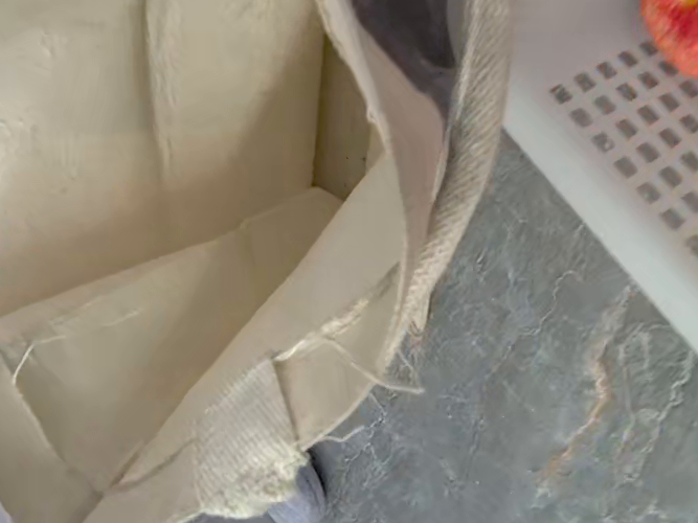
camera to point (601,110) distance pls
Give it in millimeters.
242 millimeters or so.

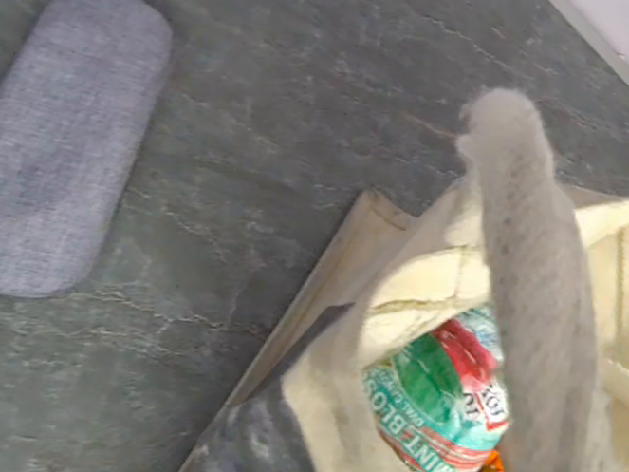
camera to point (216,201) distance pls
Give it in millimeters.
453 millimeters or so.

